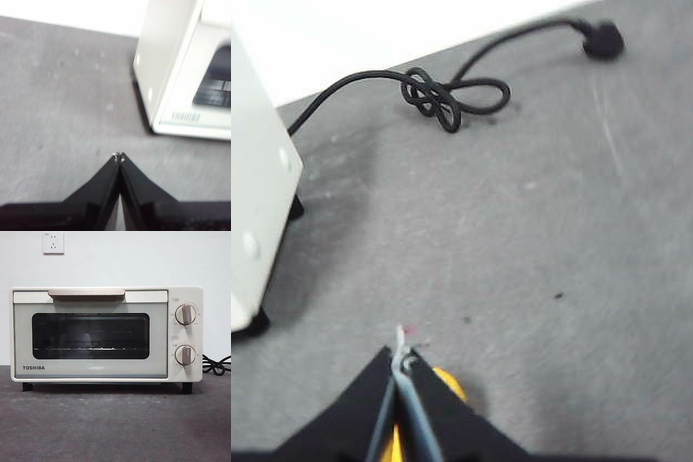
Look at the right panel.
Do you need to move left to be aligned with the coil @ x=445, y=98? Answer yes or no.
no

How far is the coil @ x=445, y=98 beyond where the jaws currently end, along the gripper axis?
About 39.7 centimeters.

